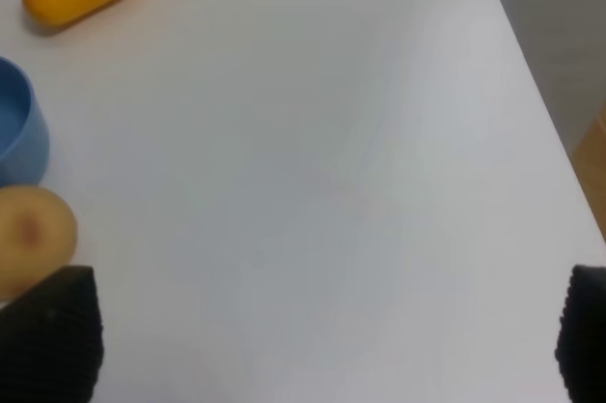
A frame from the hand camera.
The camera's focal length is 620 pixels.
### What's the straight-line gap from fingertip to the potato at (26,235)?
Approximately 11.2in.

